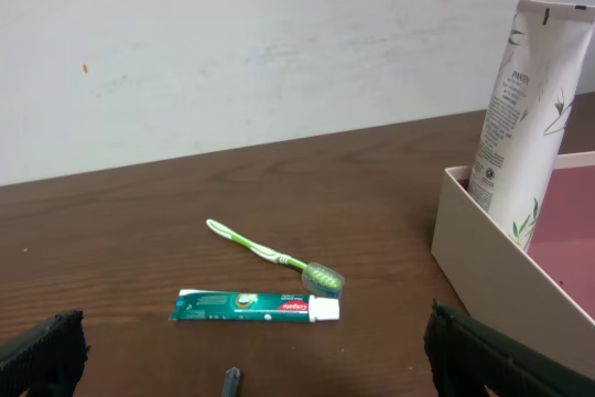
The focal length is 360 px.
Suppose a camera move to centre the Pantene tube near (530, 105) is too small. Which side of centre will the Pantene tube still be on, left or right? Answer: Right
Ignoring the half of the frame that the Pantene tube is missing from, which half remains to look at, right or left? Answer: Right
